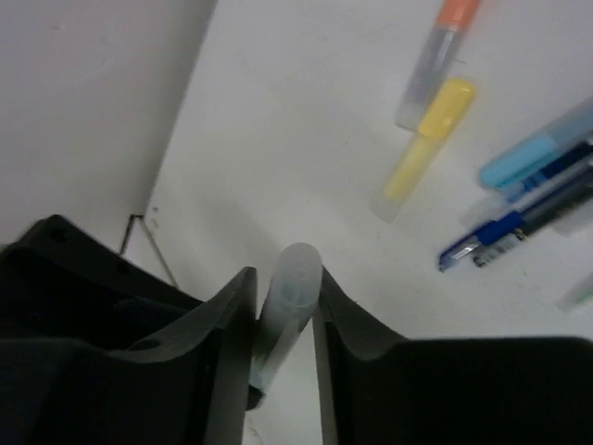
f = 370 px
If I'm looking through this camera, how far away is point column 326, row 200?
A: 35.7cm
B: 19.3cm
A
Can you tell how far point column 195, row 413 is from the camera?
A: 10.8cm
B: 6.1cm
C: 33.1cm
D: 18.9cm
B
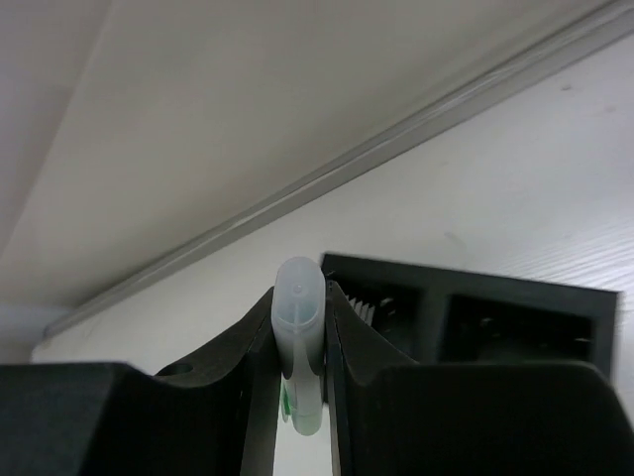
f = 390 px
If I'm looking through this camera, how far away is point column 136, row 272?
A: 36.2cm
B: 69.0cm
C: 19.0cm
D: 10.0cm
B
Can you tell how far point column 301, row 48 is from the camera?
A: 35.3cm
B: 73.7cm
C: 16.9cm
D: 8.1cm
A
